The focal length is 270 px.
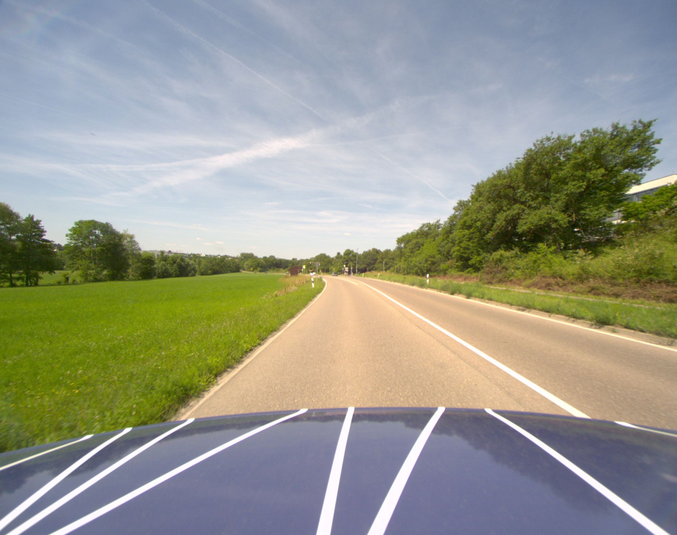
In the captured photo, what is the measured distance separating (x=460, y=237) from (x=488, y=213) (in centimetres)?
610

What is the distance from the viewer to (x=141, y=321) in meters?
11.2

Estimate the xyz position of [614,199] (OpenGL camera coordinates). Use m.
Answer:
(25.37, 6.24, -23.28)

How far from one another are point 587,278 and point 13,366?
2029 centimetres

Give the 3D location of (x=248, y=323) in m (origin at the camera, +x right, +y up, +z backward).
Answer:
(-2.85, -1.81, -8.71)

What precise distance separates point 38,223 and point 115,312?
85.4 metres

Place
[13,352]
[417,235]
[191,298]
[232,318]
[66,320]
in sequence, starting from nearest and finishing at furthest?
[13,352] → [232,318] → [66,320] → [191,298] → [417,235]

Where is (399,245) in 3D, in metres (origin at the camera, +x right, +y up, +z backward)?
(17.12, 6.15, -72.94)

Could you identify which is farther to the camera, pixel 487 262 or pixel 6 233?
pixel 6 233

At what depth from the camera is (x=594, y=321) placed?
21.0 feet

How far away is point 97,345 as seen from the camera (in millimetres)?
7075

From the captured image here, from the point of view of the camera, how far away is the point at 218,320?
9716 mm

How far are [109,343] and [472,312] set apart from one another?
11.4m

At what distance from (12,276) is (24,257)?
23.5ft

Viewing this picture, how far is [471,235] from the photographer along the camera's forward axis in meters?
29.1

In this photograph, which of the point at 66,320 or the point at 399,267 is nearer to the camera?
the point at 66,320

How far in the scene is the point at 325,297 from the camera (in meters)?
17.6

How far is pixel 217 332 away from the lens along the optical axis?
7248mm

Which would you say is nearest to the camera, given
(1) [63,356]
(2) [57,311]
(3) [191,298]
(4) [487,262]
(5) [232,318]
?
(1) [63,356]

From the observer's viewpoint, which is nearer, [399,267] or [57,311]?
[57,311]

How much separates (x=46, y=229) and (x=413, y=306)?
96574 millimetres

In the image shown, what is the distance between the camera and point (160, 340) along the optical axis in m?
6.89

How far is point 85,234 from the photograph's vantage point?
83.8 metres
